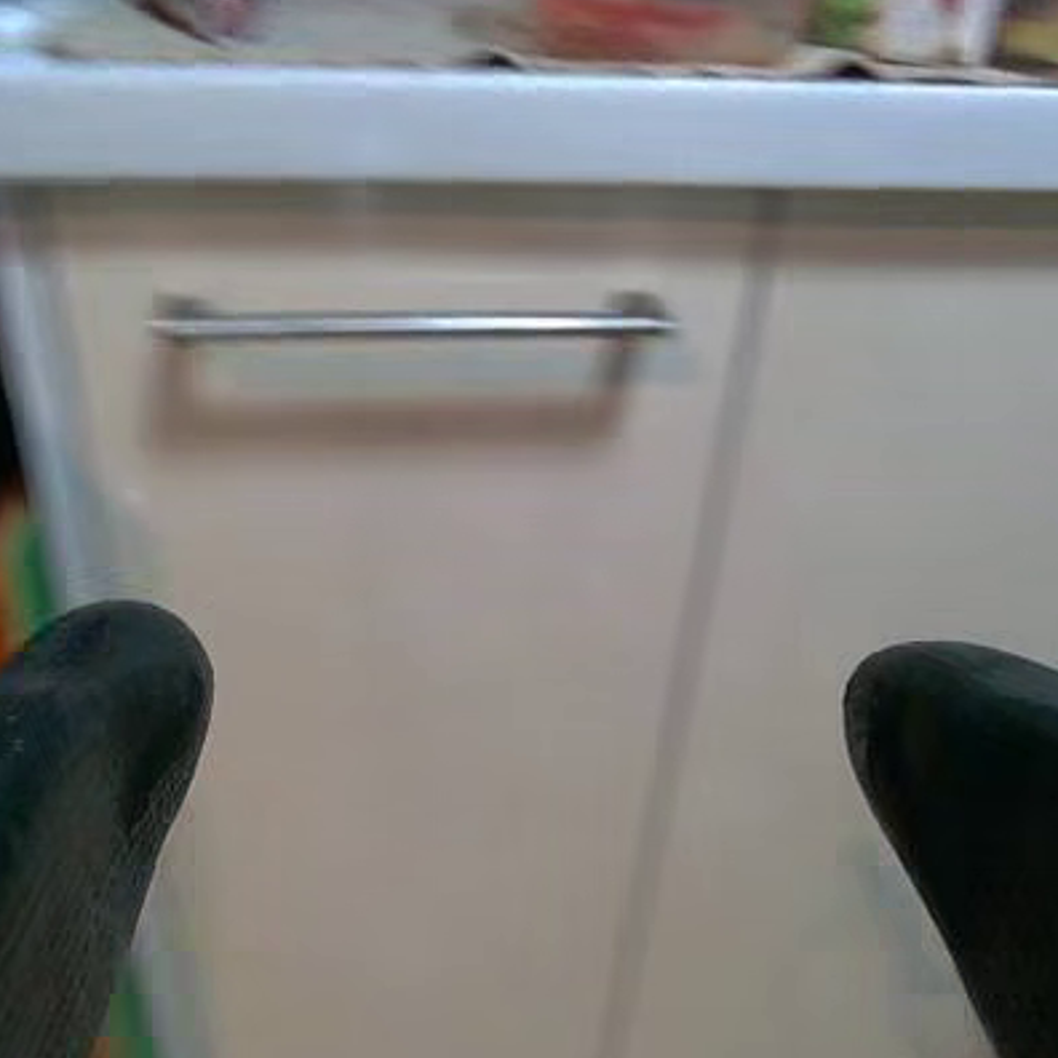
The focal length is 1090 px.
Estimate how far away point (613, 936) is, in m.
0.703
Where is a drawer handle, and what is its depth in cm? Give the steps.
Pixel: (639, 313)
Opposite edges: (150, 320), (671, 317)
Span in the image = √((671 − 150)² + (320 − 317)²) = 521 px
Actual span ≈ 20.9 cm
Depth = focal length × actual span / span in the image = 1090 × 20.9 / 521 = 43.7 cm
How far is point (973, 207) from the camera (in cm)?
44.3
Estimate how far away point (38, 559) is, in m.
0.485
